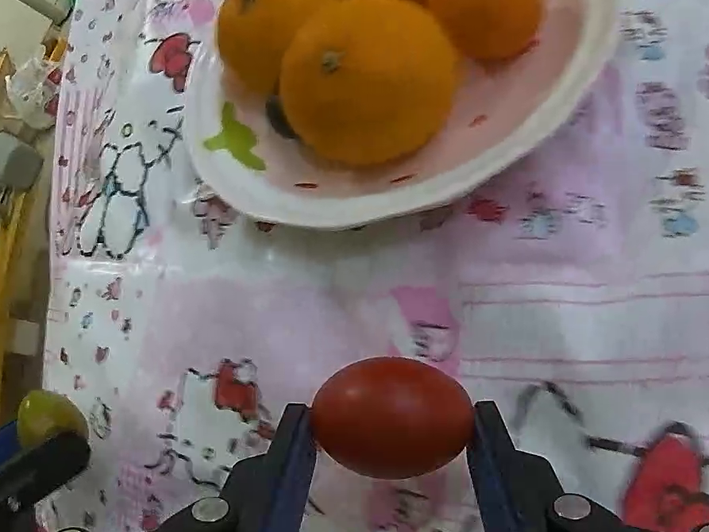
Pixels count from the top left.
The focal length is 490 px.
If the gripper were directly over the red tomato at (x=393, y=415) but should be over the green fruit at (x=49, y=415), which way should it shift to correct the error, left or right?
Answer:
left
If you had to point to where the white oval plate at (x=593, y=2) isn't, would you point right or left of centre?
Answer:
left
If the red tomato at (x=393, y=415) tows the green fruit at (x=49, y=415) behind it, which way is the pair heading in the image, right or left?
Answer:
right
